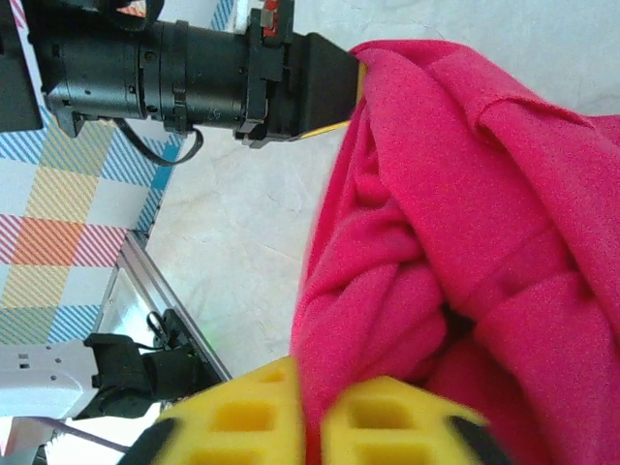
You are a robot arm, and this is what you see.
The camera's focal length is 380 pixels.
point <417, 228> distance to camera (millimetres) ... 99
point <225, 347> distance to camera (millimetres) ... 473
point <105, 218> distance to camera (millimetres) ... 656
